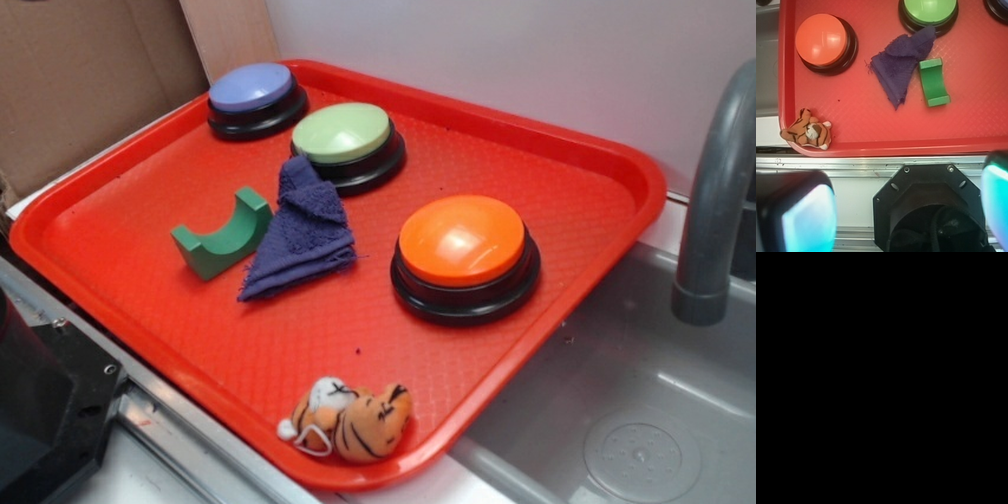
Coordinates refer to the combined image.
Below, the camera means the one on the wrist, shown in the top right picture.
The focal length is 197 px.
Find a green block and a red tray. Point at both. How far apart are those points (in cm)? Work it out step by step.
Green block: at (934, 81), depth ≈ 27.2 cm
Red tray: at (1003, 115), depth ≈ 28.4 cm
Gap in the image plane ≈ 11.3 cm
Depth gap = 28.4 - 27.2 = 1.2 cm
Distance = sqrt(gap in the image plane^2 + depth gap^2) = sqrt(11.3^2 + 1.2^2) = 11.4 cm
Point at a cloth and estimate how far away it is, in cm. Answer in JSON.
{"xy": [899, 65], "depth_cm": 26.7}
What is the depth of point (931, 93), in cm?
26.8
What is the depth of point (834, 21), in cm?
25.0
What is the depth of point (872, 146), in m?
0.275
